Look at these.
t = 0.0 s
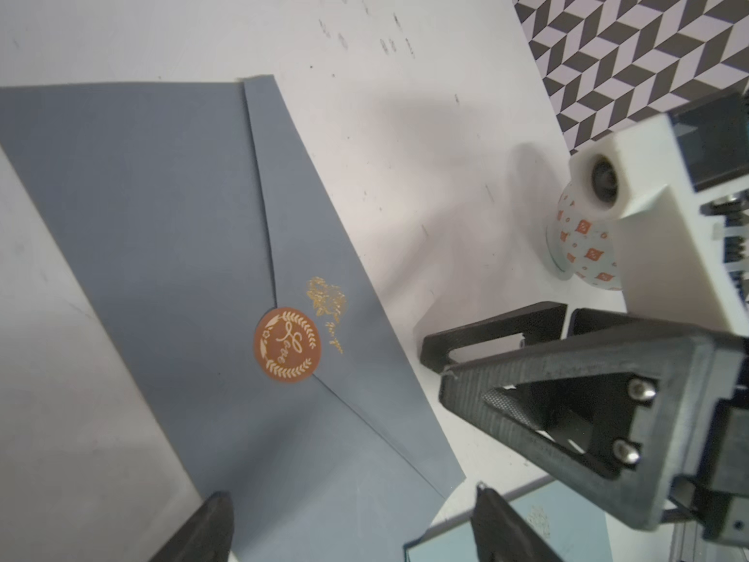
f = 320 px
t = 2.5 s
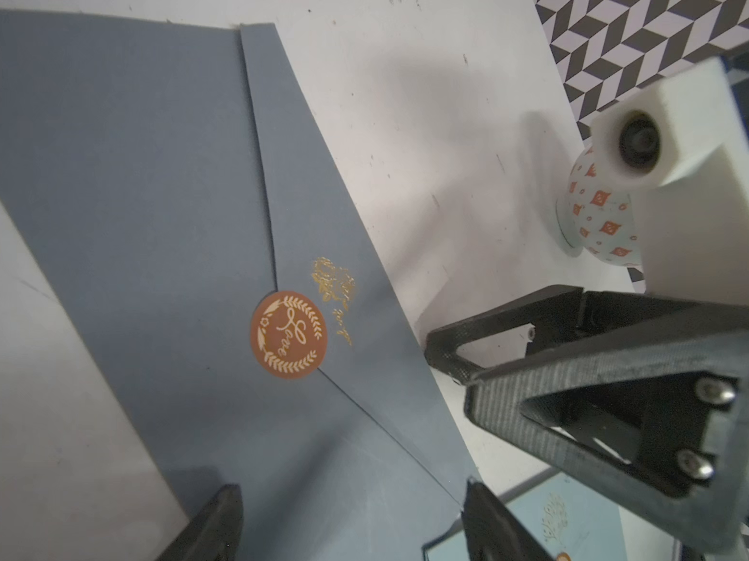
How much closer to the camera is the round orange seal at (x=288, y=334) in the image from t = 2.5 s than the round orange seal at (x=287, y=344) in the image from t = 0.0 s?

0.8in

